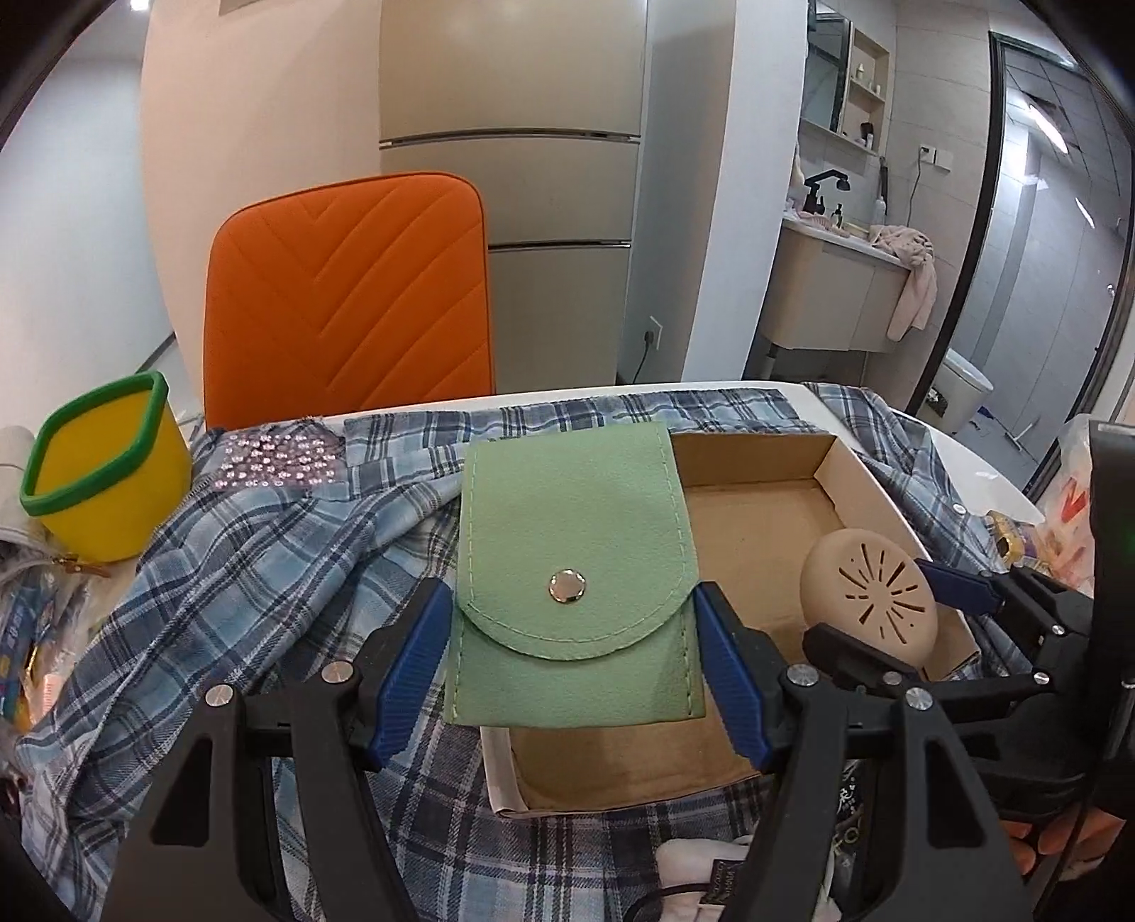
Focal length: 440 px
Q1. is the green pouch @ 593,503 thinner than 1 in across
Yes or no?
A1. no

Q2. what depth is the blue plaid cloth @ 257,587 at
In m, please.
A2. It's roughly 0.173 m from the lens.

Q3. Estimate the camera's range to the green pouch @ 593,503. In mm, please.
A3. Approximately 125 mm.

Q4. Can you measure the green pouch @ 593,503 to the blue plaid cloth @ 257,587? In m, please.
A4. Just about 0.176 m.

